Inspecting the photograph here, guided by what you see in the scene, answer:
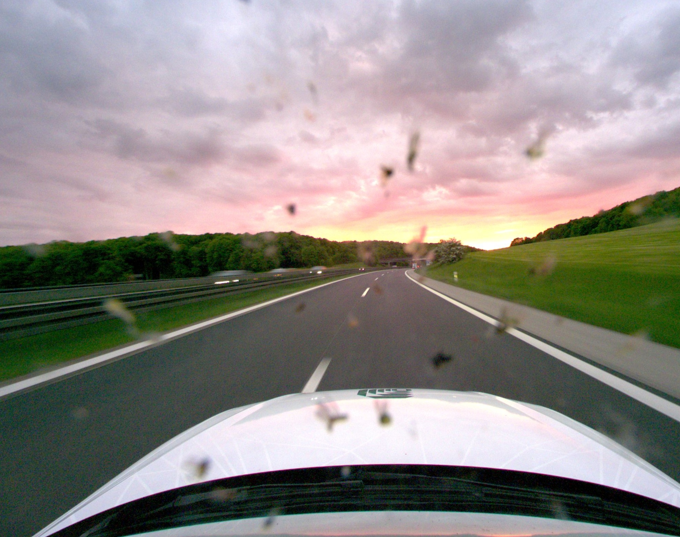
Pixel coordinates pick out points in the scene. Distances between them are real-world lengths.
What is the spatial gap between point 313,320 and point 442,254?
4974 centimetres

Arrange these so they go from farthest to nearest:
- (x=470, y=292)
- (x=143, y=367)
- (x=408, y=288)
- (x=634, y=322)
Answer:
(x=408, y=288)
(x=470, y=292)
(x=634, y=322)
(x=143, y=367)

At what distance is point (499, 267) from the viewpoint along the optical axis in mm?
24785

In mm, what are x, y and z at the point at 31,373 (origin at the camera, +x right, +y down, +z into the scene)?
(-4386, 1486, 5390)

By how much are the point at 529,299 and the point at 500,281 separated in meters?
7.65

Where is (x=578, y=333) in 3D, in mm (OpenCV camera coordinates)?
(5014, 1342, 6406)

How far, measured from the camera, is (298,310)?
11613mm

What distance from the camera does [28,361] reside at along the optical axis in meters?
5.83

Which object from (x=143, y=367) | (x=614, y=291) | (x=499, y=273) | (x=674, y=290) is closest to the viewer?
(x=143, y=367)

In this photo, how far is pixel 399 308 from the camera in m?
11.3

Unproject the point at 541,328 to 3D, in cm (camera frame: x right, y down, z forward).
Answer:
(458, 135, 701)

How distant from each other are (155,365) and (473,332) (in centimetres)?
592

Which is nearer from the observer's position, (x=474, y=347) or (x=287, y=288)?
(x=474, y=347)

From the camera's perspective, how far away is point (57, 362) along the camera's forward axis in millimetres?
5914

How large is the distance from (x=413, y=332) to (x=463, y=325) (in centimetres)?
155

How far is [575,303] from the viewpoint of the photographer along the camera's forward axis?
8868 mm

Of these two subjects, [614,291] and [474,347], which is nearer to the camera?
[474,347]

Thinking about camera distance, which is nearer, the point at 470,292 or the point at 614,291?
the point at 614,291

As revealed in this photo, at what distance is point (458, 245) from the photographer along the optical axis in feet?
181

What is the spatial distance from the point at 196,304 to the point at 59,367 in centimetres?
740

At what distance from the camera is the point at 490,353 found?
537 cm

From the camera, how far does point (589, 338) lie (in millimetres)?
5940

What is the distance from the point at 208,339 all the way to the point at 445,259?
53.7 meters
